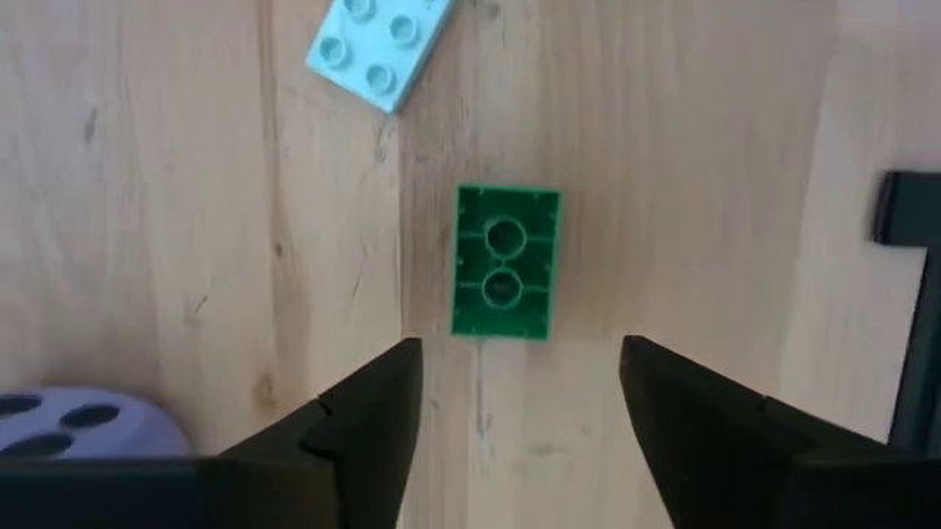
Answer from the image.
<question>How much left-right adjustment before the fingers are lined up with the blue brick located at (374, 43)? Measure in millimetres.</question>
<answer>left 41</answer>
<question>Robot, is the green brick located at (507, 213) under 100 mm from your finger tips?</question>
<answer>yes</answer>
<question>In the wrist-mounted camera's picture, how far above or below the tool's aim does the blue brick located at (374, 43) appear? Measure in millimetres.</question>
<answer>up 71</answer>
<question>Along the approach axis only, how far from the fingertips to the blue brick located at (374, 43)? Measure in millimetres. Digits only.</question>
<answer>66</answer>
